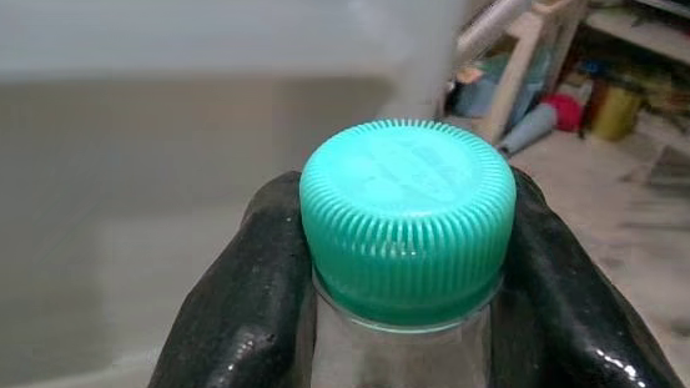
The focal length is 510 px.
Tell me how wide the ribbed teal screw cap is. Answer in cm.
Answer:
2.9
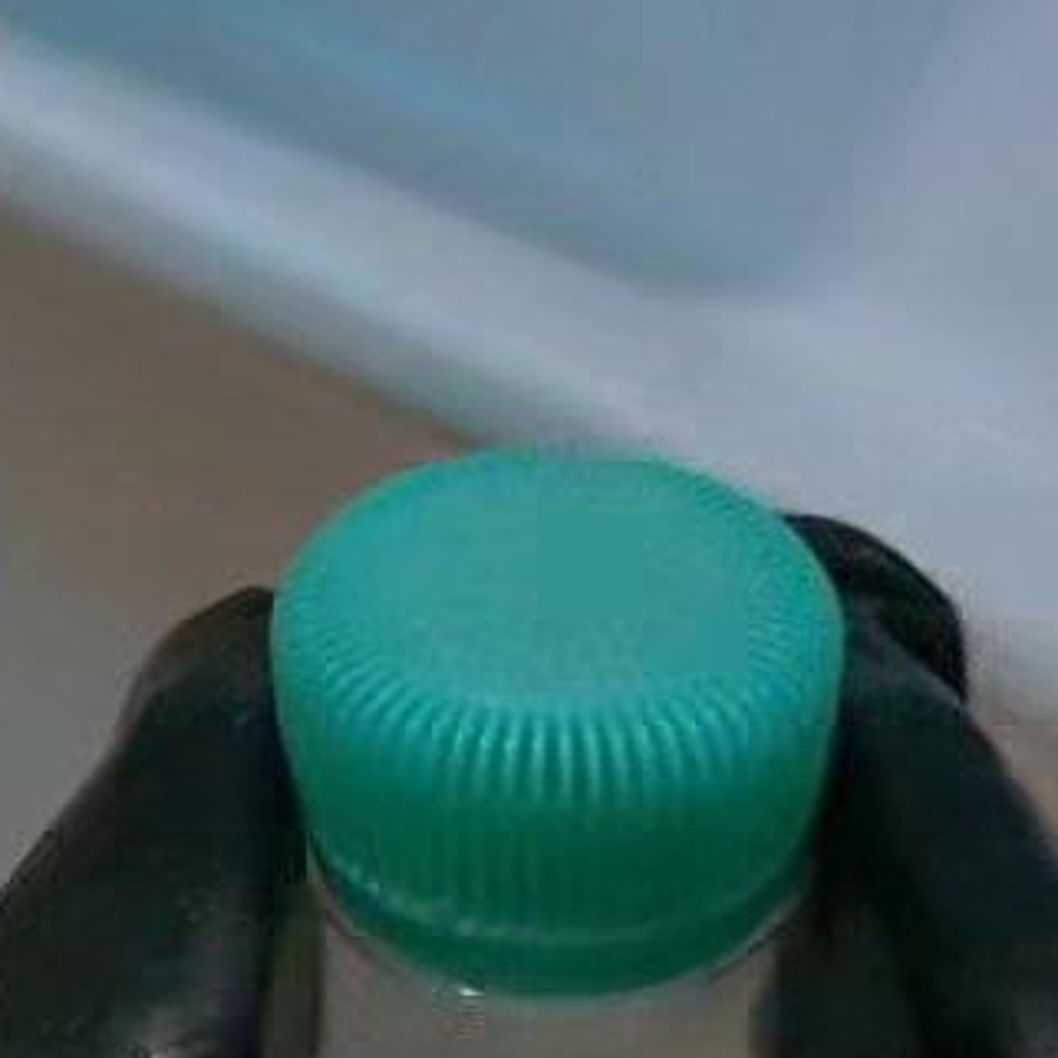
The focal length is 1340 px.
Tell me how wide the green cap is. Answer in cm.
Answer:
2.8
